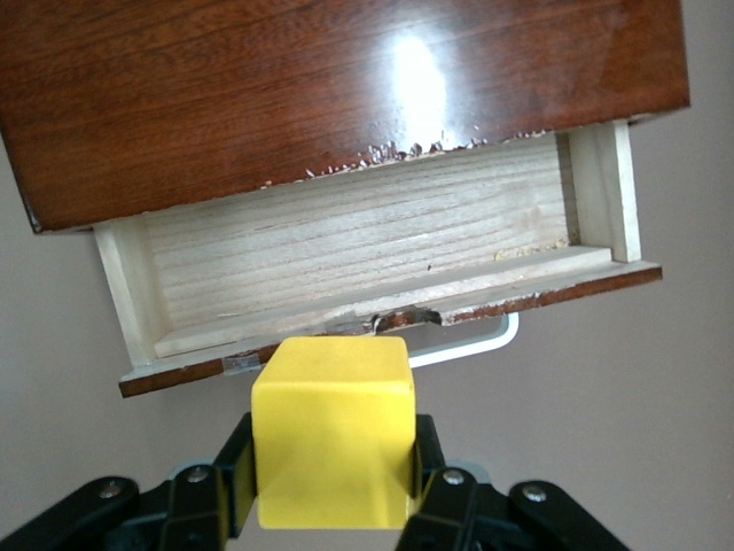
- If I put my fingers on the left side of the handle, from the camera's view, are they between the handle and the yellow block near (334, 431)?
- yes
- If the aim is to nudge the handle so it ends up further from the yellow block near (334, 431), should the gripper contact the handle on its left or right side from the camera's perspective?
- left
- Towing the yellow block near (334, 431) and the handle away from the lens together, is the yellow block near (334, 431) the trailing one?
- yes
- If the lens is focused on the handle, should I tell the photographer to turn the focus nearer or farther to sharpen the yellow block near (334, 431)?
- nearer
